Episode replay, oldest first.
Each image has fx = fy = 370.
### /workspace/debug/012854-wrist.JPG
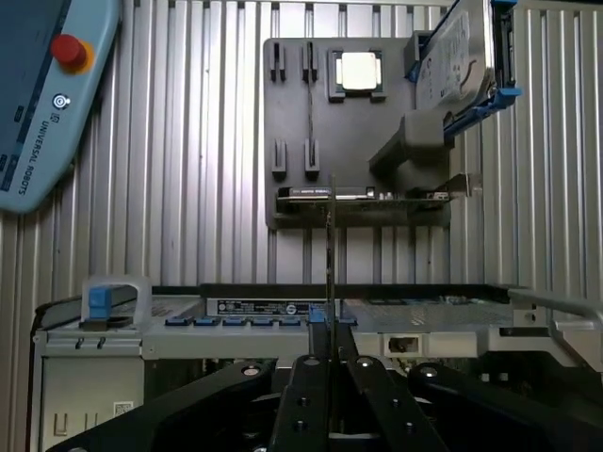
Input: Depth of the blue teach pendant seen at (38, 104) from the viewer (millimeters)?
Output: 382 millimetres
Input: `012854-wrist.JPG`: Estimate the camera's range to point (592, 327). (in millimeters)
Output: 256 millimetres
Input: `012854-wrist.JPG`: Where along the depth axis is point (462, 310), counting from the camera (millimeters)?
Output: 335 millimetres
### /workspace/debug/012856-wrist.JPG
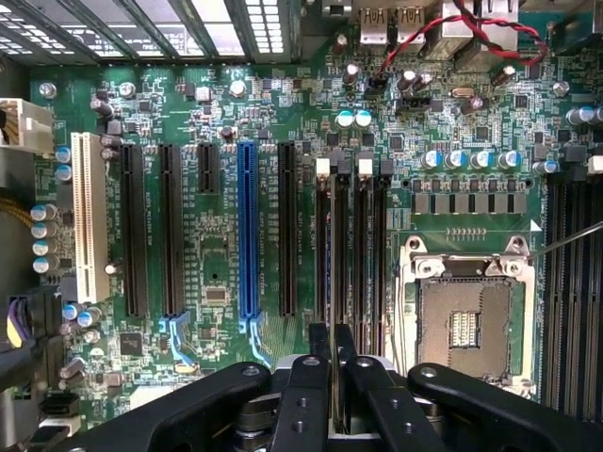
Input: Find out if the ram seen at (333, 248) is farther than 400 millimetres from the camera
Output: no
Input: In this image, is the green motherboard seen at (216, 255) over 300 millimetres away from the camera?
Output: no
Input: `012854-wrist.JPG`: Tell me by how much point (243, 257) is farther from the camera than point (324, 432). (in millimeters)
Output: 340 millimetres
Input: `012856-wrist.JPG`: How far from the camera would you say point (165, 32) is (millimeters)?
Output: 161 millimetres
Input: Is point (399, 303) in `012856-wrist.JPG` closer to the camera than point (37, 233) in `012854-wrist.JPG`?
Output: yes
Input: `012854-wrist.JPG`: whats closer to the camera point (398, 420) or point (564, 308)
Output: point (398, 420)
